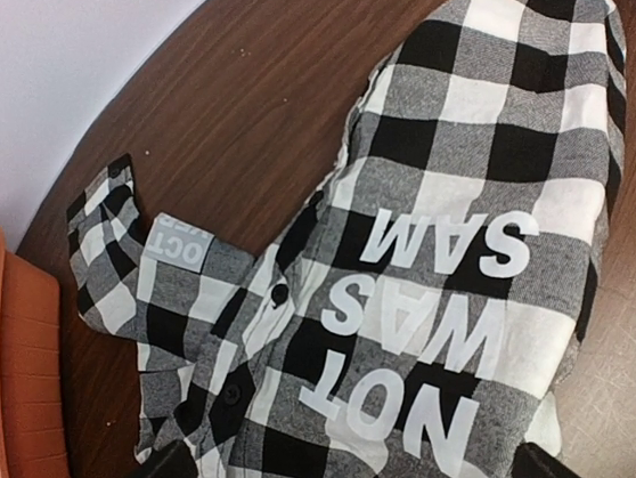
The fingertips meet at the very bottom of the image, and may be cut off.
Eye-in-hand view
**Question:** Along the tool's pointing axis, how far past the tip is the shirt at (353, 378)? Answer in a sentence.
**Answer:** The forward distance from the fingertips along the gripper's axis to the shirt at (353, 378) is 93 millimeters.

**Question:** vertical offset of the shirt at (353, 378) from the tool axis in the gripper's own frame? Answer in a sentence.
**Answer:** In the gripper's own frame, the vertical correction needed to align with the shirt at (353, 378) is 46 millimeters down.

